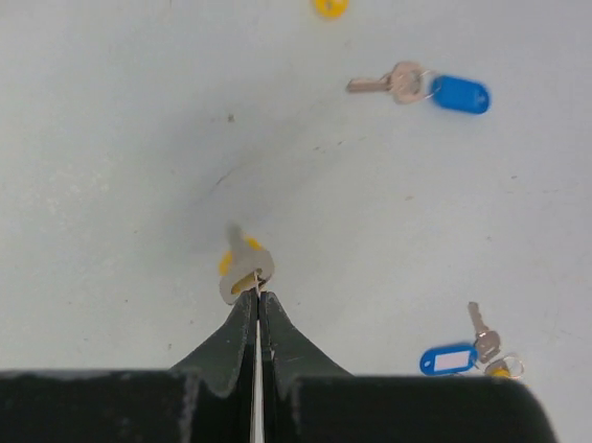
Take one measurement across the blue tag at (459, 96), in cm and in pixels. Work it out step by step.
Actual size ~ 2.0 cm
Edge pixels: (457, 109), (463, 80)
Apparent size = sqrt((463 - 457)**2 + (109 - 80)**2) = 30 px
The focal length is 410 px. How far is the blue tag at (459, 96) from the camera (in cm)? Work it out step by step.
Distance from the camera = focal length * actual size / apparent size = 410 * 2.0 / 30 = 27.3 cm
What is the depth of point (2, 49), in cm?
20.5
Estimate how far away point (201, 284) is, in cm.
25.6
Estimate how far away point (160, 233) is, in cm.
24.4
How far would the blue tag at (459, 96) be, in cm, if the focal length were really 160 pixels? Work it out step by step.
Distance from the camera = focal length * actual size / apparent size = 160 * 2.0 / 30 = 10.7 cm
